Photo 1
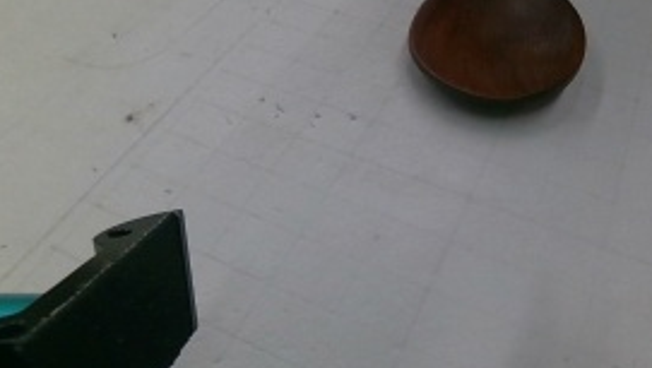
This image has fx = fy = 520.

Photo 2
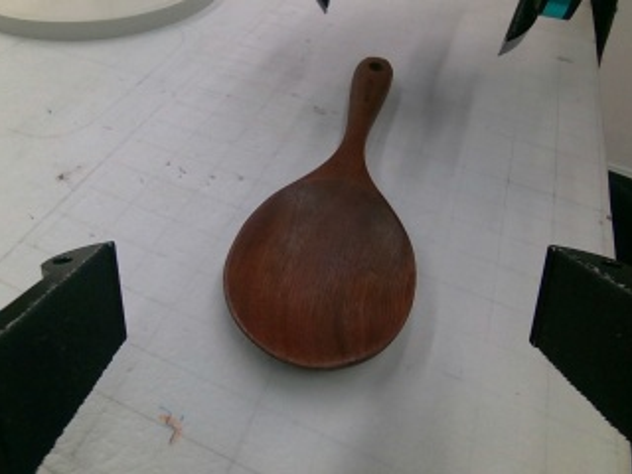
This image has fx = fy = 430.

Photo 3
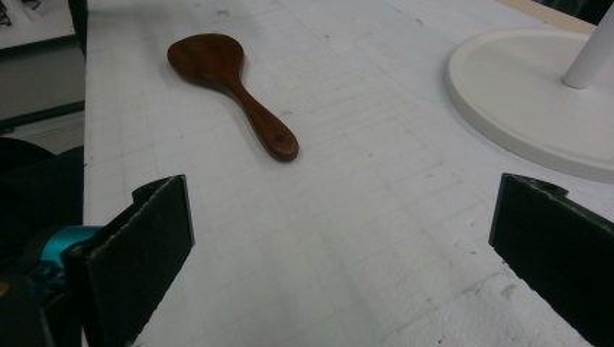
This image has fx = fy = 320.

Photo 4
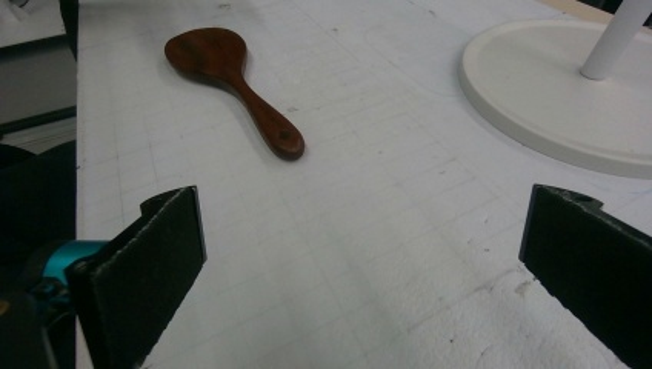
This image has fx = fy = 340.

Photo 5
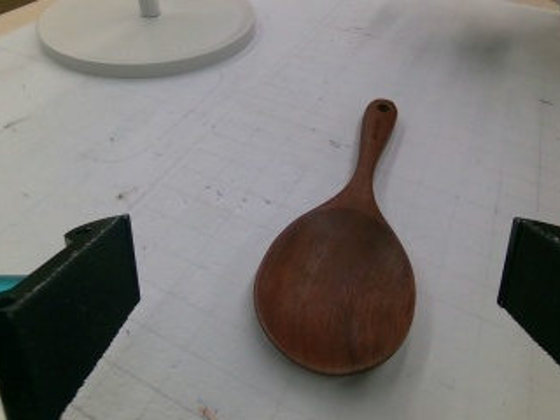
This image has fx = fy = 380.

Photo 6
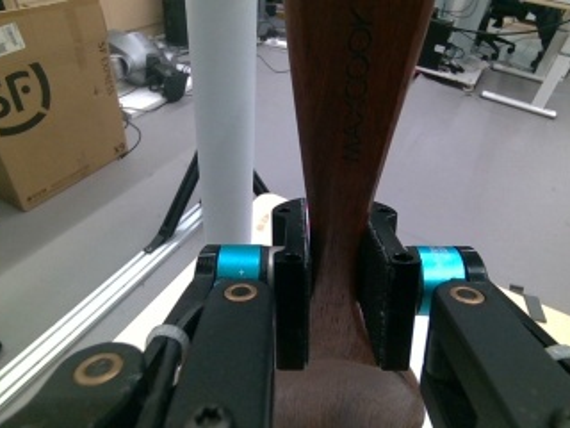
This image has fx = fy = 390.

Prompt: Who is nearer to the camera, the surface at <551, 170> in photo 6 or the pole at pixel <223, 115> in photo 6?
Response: Looks like the pole at pixel <223, 115> in photo 6.

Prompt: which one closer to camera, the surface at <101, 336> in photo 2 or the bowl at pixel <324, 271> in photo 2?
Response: The surface at <101, 336> in photo 2, by the look of it.

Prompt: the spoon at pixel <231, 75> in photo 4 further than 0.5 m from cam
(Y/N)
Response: N.

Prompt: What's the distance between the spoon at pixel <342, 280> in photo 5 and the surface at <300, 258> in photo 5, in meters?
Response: About 0.023 m, straight-line.

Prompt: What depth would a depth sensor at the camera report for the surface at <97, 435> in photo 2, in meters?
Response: 0.134 m or so.

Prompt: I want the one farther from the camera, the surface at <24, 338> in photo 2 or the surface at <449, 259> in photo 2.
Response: The surface at <449, 259> in photo 2 is the more distant one.

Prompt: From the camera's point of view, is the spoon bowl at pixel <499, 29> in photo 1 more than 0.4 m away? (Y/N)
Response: N.

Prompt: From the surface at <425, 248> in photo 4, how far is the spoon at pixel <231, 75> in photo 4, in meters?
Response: 0.211 m

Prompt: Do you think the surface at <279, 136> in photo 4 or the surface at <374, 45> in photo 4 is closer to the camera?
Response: The surface at <279, 136> in photo 4 is in front.

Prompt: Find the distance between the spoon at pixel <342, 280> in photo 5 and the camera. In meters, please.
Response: About 0.181 m.

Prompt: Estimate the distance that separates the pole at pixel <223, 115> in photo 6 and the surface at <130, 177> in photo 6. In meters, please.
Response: approx 1.660 m

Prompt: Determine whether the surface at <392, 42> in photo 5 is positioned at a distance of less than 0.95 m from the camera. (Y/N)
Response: Y.

